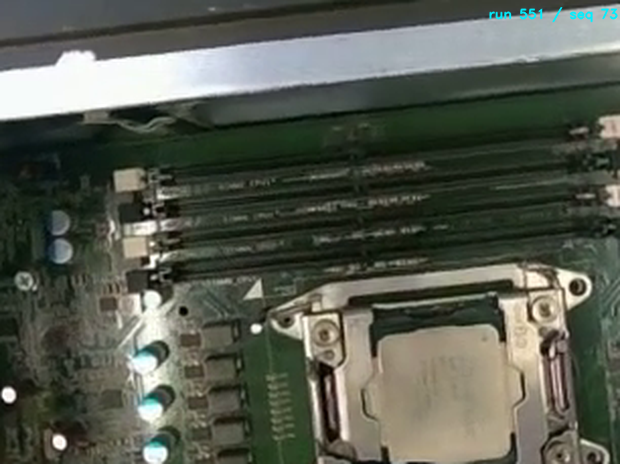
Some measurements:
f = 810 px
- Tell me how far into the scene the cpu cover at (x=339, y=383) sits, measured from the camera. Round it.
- The z-distance from the camera to the cpu cover at (x=339, y=383) is 10 inches.
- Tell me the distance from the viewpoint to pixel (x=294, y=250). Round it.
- From where the picture was taken, pixel (x=294, y=250) is about 10 inches away.
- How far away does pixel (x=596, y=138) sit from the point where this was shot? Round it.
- The z-distance from the camera to pixel (x=596, y=138) is 10 inches.
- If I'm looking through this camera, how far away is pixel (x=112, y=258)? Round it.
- From the lens, pixel (x=112, y=258) is about 10 inches away.
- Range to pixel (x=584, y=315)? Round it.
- Pixel (x=584, y=315) sits 10 inches from the camera.
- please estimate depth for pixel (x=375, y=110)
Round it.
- In camera coordinates, pixel (x=375, y=110) has a depth of 10 inches.
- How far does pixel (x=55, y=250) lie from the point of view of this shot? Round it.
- In camera coordinates, pixel (x=55, y=250) has a depth of 10 inches.
